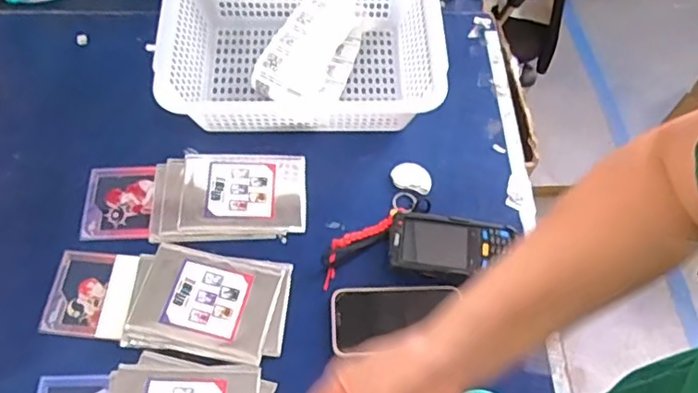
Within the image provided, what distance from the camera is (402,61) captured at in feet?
2.75

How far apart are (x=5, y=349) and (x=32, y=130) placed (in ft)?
0.98

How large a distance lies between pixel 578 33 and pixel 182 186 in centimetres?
167.3

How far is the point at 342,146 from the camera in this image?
78.9cm

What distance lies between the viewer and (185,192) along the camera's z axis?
0.74 metres

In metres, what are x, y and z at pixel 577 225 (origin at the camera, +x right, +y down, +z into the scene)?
(0.156, 0.020, 0.403)

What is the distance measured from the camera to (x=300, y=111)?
30.53 inches

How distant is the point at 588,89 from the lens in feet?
6.33

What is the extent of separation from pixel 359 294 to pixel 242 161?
9.37 inches

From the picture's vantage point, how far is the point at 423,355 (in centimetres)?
40.0

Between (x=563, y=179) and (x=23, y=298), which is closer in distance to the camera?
(x=23, y=298)

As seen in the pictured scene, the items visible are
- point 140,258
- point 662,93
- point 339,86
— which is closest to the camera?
point 140,258

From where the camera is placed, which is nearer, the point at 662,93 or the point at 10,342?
the point at 10,342

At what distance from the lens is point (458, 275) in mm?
688

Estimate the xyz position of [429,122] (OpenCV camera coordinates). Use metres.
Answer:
(0.113, -0.104, 0.820)

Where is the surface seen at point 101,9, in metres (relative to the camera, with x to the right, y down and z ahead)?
(-0.380, -0.286, 0.902)

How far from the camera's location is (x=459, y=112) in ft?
2.73

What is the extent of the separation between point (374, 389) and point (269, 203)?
382mm

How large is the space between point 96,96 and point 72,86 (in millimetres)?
42

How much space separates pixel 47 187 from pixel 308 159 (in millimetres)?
334

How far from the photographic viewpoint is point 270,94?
2.560 ft

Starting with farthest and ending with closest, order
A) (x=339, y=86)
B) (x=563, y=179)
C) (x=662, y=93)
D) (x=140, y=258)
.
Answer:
(x=662, y=93) → (x=563, y=179) → (x=339, y=86) → (x=140, y=258)

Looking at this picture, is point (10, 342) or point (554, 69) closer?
point (10, 342)
